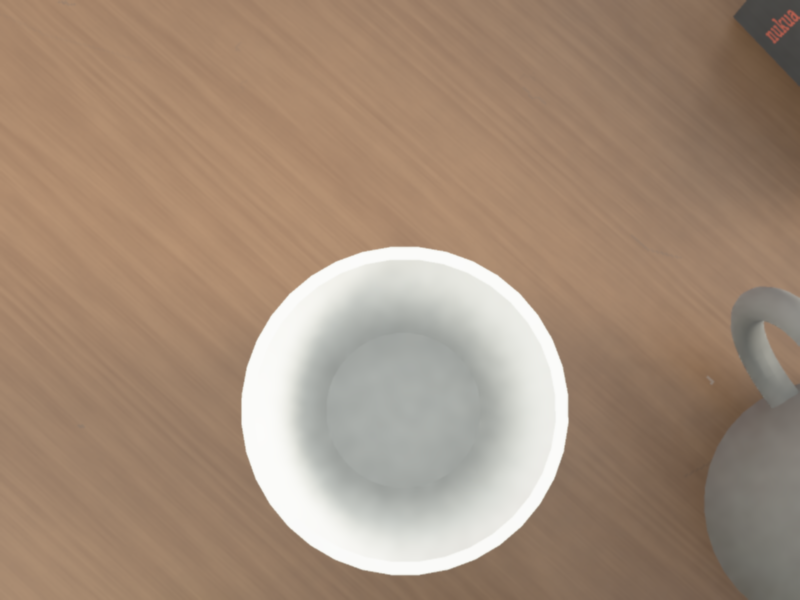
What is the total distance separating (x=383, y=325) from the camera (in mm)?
410

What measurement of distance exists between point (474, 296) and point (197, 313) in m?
0.125

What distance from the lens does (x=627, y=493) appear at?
0.426m

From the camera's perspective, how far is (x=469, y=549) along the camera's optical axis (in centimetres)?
31.8

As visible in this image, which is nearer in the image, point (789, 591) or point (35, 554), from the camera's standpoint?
point (789, 591)

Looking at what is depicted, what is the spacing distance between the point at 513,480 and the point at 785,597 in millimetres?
84

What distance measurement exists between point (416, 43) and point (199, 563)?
0.190m

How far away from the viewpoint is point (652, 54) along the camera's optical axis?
439mm

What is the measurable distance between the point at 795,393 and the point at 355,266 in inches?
6.21

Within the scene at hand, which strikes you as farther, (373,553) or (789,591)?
(789,591)

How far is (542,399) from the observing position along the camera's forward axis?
336 mm

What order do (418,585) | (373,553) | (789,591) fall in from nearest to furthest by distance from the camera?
(373,553) < (789,591) < (418,585)

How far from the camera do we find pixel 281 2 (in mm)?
441

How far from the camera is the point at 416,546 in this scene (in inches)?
13.19

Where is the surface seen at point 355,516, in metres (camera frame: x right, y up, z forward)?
(-0.013, -0.061, 0.360)

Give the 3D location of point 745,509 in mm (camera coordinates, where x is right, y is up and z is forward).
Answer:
(101, -62, 376)

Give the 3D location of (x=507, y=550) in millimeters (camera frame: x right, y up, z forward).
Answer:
(36, -83, 424)

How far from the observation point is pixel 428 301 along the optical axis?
1.222ft

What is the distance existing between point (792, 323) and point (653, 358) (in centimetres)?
9.2

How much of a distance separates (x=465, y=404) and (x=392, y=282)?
87 millimetres

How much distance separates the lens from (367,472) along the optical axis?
0.423 m

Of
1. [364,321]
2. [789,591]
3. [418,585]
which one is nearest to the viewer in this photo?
[789,591]

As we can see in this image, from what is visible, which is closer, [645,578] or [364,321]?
[364,321]
